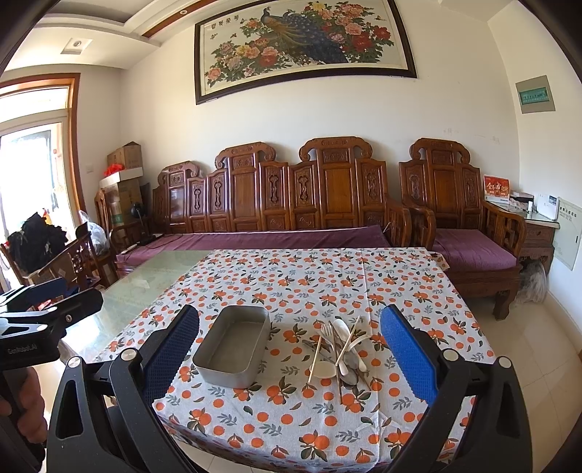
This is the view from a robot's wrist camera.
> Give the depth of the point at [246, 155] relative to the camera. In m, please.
About 1.626 m.
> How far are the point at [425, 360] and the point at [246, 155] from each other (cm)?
Close to 177.1 cm.
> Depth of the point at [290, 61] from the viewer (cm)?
Maybe 128.7 cm.
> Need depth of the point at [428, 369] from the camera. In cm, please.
Somewhere near 6.3 cm.
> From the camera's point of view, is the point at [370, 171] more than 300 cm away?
No
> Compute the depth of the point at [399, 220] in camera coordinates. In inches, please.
Somewhere near 41.1 in.
